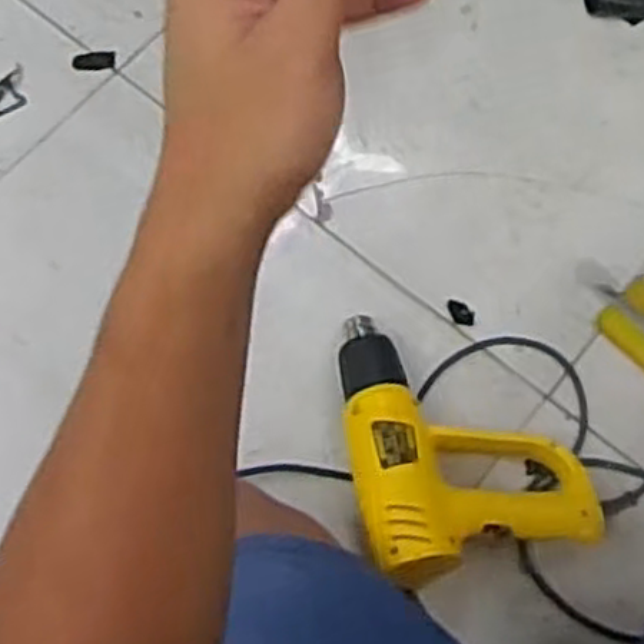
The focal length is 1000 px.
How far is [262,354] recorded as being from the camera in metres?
0.996

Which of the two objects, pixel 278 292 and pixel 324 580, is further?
pixel 278 292

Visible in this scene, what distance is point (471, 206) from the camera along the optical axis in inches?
41.93

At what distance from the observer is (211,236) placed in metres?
0.325

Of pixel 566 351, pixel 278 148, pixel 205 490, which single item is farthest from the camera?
pixel 566 351

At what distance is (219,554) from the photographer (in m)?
0.389

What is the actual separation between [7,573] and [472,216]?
2.542 ft

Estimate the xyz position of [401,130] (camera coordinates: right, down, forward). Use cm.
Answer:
(8.7, -20.9, 108.3)

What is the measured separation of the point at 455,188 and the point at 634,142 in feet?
0.678

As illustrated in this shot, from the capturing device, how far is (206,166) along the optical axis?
1.048 ft

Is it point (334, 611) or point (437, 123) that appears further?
point (437, 123)

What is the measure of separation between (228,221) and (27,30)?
0.962 metres

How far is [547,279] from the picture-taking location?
103.4 cm

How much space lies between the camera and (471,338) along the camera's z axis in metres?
1.013

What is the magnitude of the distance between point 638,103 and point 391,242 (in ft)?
1.090

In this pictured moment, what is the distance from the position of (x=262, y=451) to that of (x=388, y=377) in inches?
5.50

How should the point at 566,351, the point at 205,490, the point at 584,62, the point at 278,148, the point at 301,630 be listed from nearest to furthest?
the point at 278,148 → the point at 205,490 → the point at 301,630 → the point at 566,351 → the point at 584,62

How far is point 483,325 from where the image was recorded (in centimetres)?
101.8

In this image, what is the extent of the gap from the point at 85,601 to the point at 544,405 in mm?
696

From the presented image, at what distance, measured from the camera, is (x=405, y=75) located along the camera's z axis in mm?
1101

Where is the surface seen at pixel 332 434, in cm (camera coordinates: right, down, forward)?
(1.0, 10.6, 96.9)

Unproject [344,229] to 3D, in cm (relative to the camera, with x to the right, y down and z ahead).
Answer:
(2.3, -9.7, 104.3)
